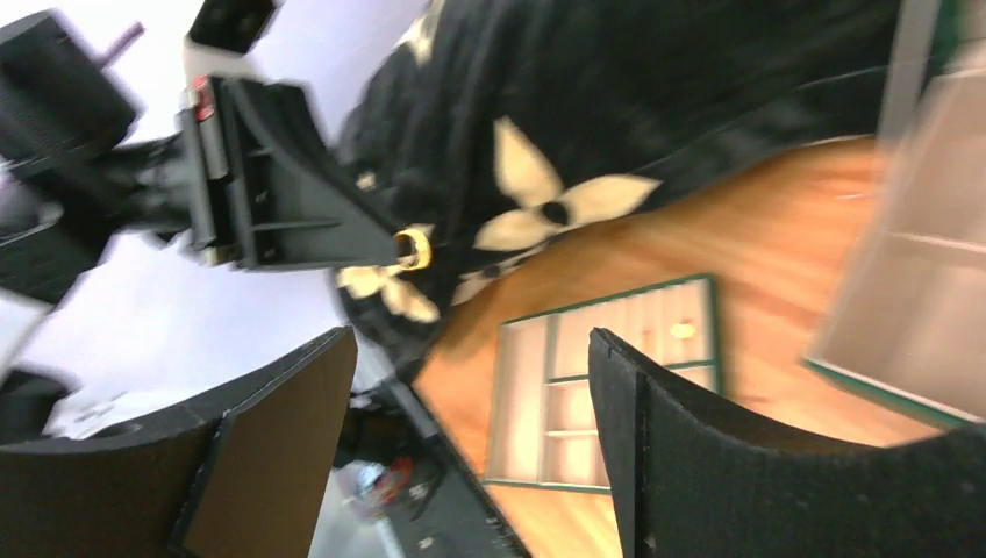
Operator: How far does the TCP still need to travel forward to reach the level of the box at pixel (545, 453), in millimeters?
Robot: 74 mm.
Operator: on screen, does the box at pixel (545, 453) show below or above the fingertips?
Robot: Below.
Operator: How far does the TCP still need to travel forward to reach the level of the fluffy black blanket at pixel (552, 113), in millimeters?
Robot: 236 mm.
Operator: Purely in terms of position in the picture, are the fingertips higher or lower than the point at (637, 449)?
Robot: Higher.
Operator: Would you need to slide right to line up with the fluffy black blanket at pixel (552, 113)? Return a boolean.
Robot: True
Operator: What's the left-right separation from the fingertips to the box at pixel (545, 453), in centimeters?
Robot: Right by 5.3 cm.
